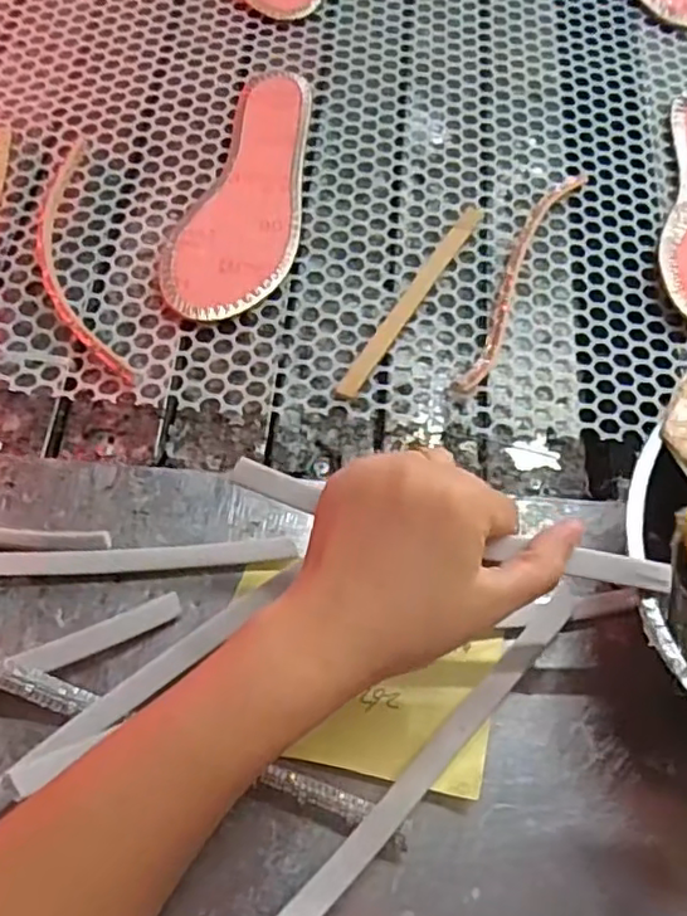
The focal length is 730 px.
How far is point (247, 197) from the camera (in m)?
0.52
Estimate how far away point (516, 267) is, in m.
0.51
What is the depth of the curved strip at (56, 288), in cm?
50.0
